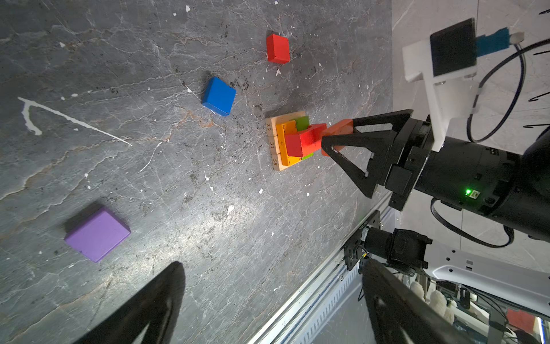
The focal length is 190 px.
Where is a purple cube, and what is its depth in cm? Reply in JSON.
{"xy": [102, 232], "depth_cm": 15.9}
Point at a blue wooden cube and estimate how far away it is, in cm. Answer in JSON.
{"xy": [218, 98], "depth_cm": 21.6}
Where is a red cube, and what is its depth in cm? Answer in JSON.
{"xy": [278, 43], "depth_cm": 26.6}
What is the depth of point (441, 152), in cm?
17.5
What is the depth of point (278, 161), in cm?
28.4
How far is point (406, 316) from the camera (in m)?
0.06
